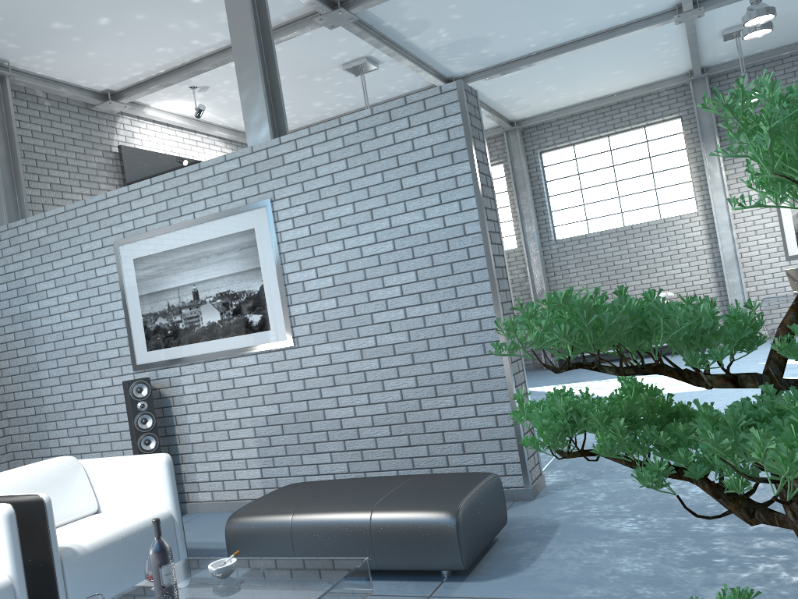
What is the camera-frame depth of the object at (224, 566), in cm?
263.3
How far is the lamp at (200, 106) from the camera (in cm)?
751.0
